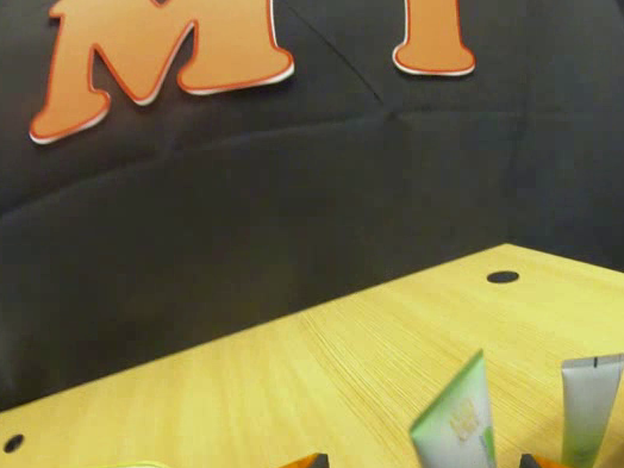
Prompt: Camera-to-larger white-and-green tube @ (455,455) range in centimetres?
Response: 13.1

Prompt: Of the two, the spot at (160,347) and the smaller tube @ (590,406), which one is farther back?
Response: spot at (160,347)

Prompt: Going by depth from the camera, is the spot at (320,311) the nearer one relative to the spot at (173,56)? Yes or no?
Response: no

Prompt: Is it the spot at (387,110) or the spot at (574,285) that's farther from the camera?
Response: spot at (387,110)

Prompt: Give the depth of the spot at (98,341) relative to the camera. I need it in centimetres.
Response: 51.9

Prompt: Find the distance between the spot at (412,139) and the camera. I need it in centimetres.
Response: 63.2

